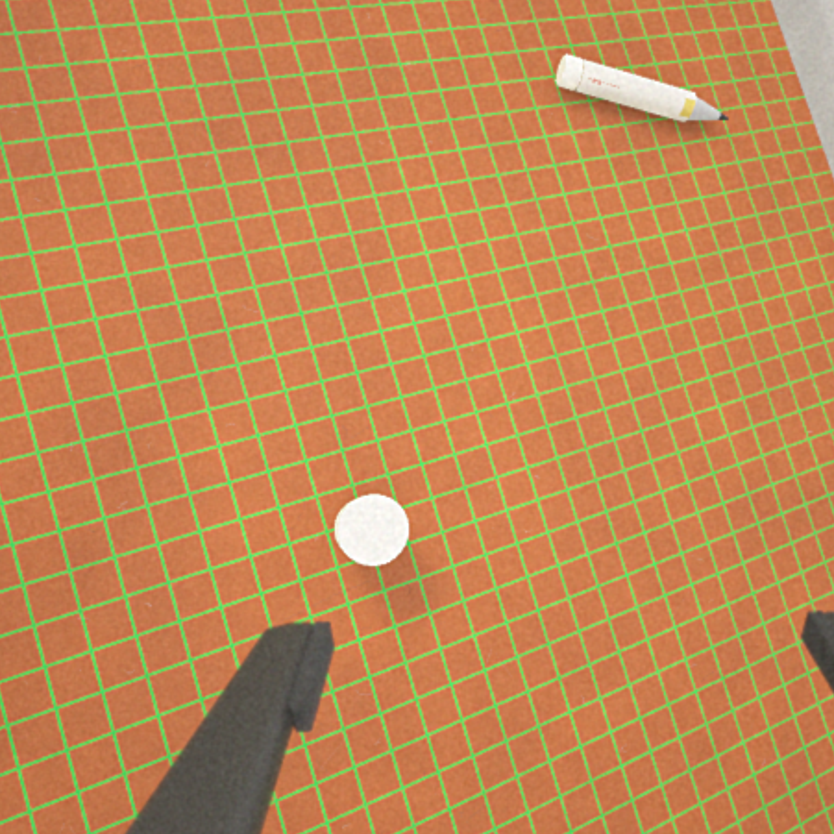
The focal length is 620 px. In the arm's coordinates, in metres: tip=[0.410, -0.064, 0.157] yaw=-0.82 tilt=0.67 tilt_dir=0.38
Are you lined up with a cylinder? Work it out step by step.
Cylinder: at (372, 529)
Spot straight below the gripper: (391, 551)
Offset right in the image ≈ -0.008 m
Offset up in the image ≈ 0.010 m
Image right, in the arm's axes = (cos(yaw), sin(yaw)) = (cos(-0.82), sin(-0.82)) = (0.682, -0.731)
Image up, in the arm's axes = (-sin(yaw), cos(yaw)) = (0.731, 0.682)
Move = offset right × image right + offset up × image up = -0.008 × (0.682, -0.731) + 0.010 × (0.731, 0.682) = (0.002, 0.013) m
Target = tip + move = (0.410, -0.064) + (0.002, 0.013) = (0.412, -0.051) m
Distance to move = √(0.002² + 0.013²) = 0.013 m
Lined up (within 0.02 m)? 0.013 < 0.02, so yes
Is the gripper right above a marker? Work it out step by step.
Marker: at (633, 91)
Spot straight below the gripper: (391, 551)
Offset right in the image ≈ 0.165 m
Offset up in the image ≈ 0.290 m
Image right, in the arm's axes = (cos(yaw), sin(yaw)) = (cos(-0.82), sin(-0.82)) = (0.682, -0.731)
Image up, in the arm's axes = (-sin(yaw), cos(yaw)) = (0.731, 0.682)
Move = offset right × image right + offset up × image up = 0.165 × (0.682, -0.731) + 0.290 × (0.731, 0.682) = (0.325, 0.077) m
Target = tip + move = (0.410, -0.064) + (0.325, 0.077) = (0.735, 0.013) m
Distance to move = √(0.325² + 0.077²) = 0.334 m
Lined up (within 0.02 m)? 0.334 ≥ 0.02, so no
